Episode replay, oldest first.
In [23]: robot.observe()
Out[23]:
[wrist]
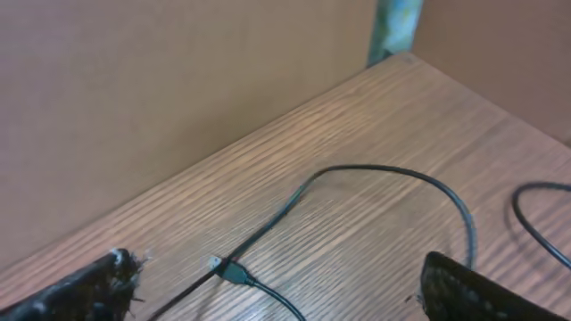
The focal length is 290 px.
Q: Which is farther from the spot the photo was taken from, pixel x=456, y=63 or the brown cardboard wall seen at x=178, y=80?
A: Pixel x=456, y=63.
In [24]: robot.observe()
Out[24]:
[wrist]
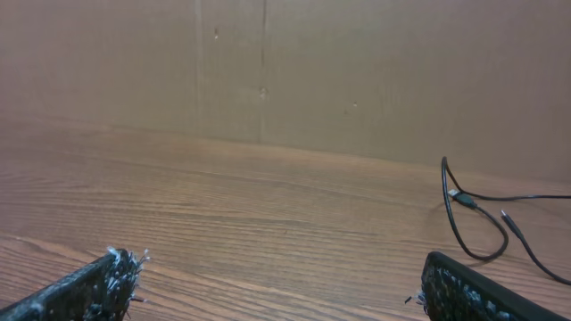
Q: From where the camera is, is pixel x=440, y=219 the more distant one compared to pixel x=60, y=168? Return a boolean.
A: False
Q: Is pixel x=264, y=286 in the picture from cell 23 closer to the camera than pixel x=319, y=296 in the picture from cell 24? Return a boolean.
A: True
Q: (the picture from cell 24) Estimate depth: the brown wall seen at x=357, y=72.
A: 558 millimeters.
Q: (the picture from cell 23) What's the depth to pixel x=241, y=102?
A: 323 millimeters.
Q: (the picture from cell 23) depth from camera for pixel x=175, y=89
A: 267 millimeters.
